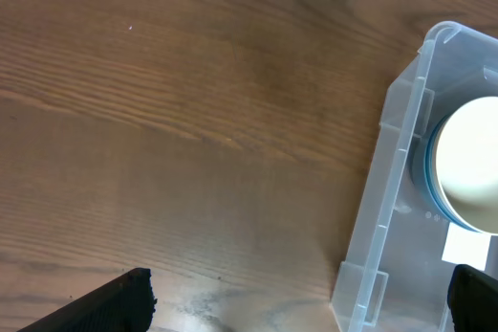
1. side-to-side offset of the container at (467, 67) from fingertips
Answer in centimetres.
right by 22.0
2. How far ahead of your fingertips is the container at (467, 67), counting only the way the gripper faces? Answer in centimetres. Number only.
33.8
